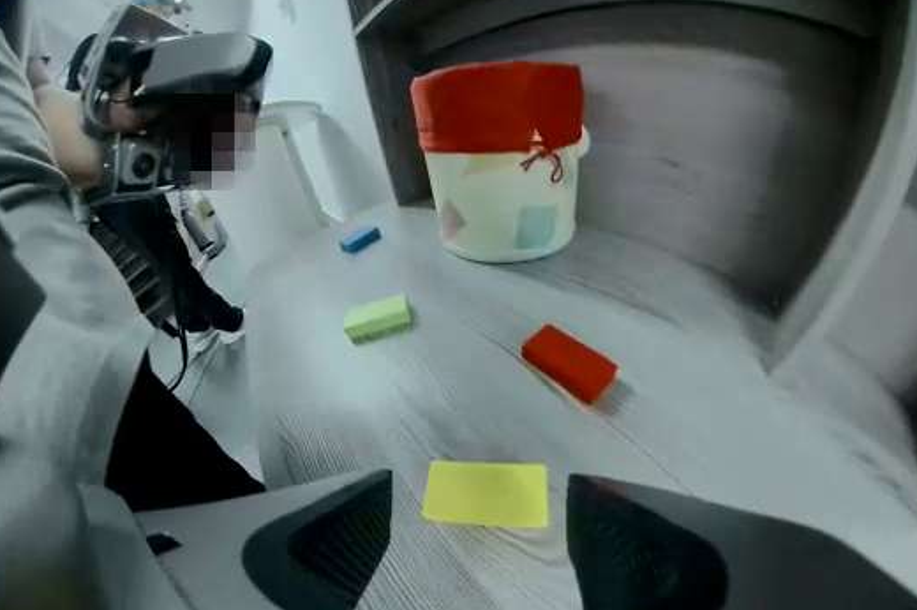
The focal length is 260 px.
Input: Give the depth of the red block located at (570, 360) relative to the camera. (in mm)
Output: That's 172 mm.
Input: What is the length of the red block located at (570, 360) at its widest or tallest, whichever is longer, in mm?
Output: It's about 61 mm long.
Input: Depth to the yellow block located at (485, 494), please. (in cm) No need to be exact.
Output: Around 12 cm.
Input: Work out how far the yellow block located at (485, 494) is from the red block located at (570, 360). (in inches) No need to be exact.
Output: Roughly 4 in in a straight line.
